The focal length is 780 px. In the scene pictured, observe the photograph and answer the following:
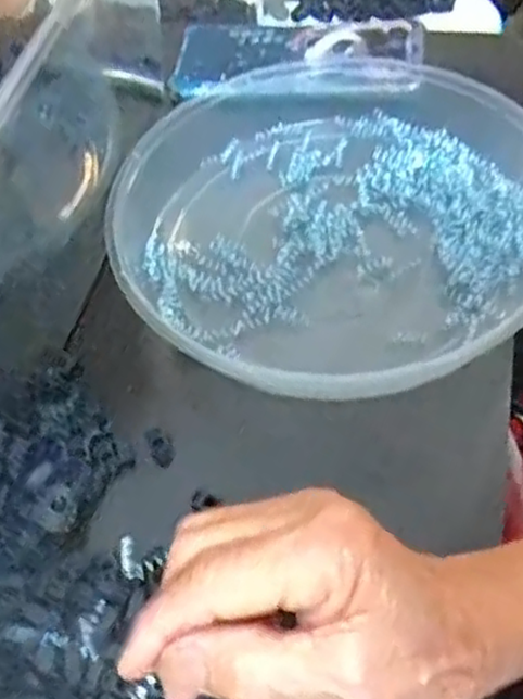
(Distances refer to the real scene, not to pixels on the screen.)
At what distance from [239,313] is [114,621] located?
0.167 meters

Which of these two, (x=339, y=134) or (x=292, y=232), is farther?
(x=339, y=134)

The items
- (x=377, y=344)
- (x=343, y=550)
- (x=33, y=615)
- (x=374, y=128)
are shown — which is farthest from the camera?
(x=374, y=128)

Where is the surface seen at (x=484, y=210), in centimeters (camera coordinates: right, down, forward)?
(12.0, -7.5, 42.5)

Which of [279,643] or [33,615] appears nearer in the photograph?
[279,643]

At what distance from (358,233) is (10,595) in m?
0.254

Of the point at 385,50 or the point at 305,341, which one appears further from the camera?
the point at 385,50

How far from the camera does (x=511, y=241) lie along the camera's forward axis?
16.12 inches

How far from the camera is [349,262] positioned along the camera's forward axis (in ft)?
1.381

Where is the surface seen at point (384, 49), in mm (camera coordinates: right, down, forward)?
(81, -197, 524)

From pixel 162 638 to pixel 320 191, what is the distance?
287mm

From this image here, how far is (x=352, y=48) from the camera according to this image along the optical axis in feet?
1.743

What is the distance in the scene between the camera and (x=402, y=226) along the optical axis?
433 mm

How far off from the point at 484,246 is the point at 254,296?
12.3cm

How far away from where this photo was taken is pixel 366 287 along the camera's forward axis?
411 mm

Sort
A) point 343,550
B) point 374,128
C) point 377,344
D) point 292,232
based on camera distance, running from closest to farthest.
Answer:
point 343,550 < point 377,344 < point 292,232 < point 374,128

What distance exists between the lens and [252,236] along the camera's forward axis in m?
0.436

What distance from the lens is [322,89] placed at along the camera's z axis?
50.2 cm

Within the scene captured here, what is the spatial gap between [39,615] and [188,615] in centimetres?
10.0

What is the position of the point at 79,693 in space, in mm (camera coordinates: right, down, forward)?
(-69, 131, 290)

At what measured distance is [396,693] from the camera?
0.748ft

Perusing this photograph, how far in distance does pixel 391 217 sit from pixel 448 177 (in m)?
0.040

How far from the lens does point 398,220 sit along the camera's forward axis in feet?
1.429
